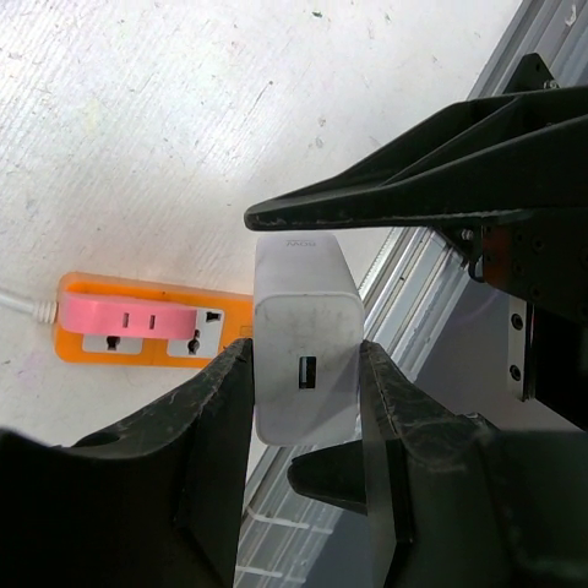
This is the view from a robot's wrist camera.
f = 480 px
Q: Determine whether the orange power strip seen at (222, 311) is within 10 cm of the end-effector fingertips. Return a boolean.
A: false
